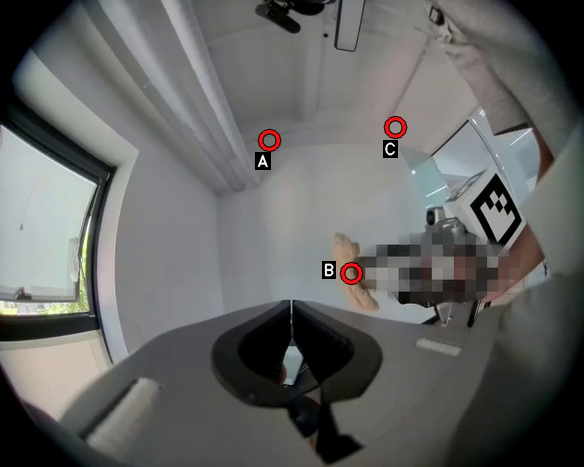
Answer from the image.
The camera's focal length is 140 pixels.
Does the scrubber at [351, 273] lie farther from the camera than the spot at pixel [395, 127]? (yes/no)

No

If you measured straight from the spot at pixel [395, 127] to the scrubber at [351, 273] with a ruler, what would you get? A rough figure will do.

2.9 m

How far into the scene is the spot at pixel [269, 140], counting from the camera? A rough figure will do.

1.8 m

